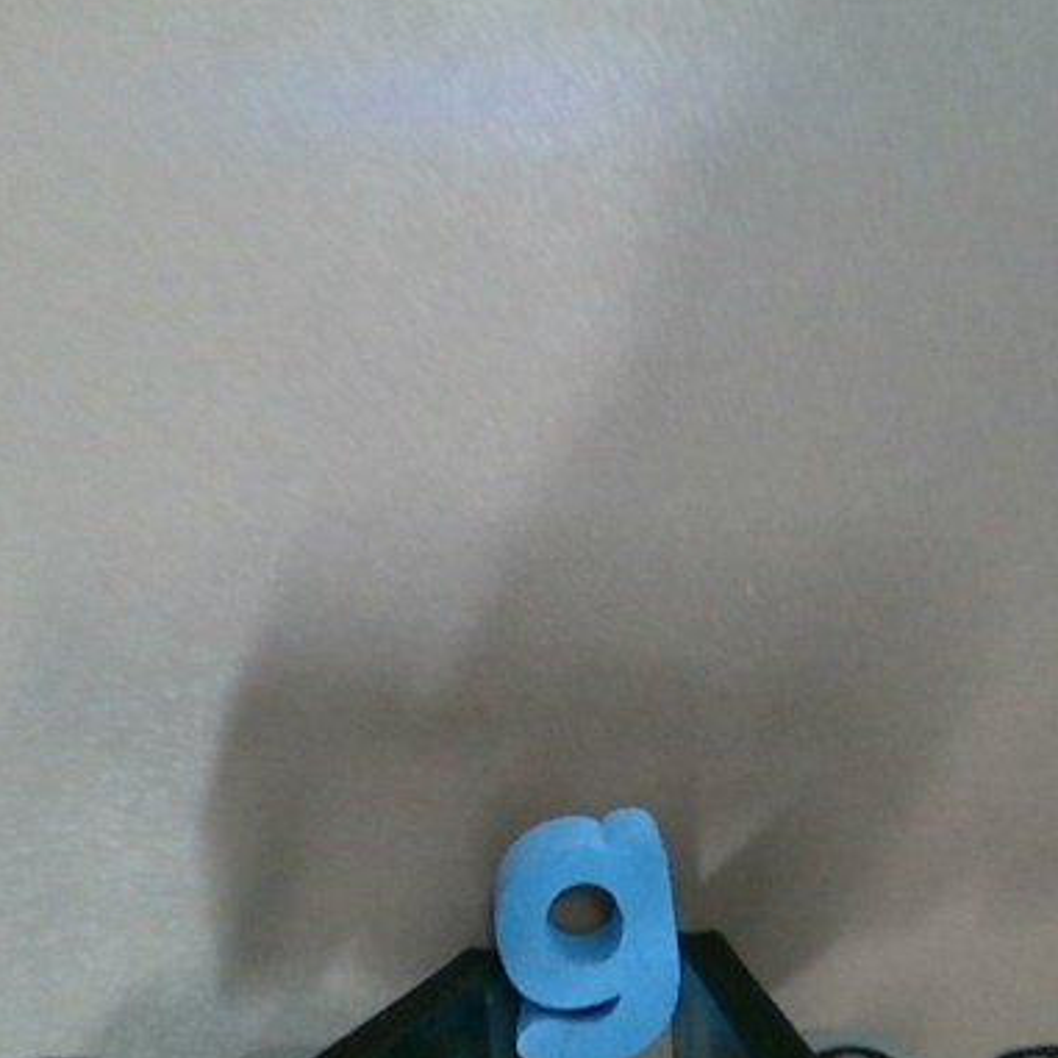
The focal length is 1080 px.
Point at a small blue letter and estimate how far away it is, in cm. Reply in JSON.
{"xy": [601, 987], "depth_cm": 14.4}
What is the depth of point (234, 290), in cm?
13.5
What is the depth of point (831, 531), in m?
0.148
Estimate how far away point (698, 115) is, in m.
0.136
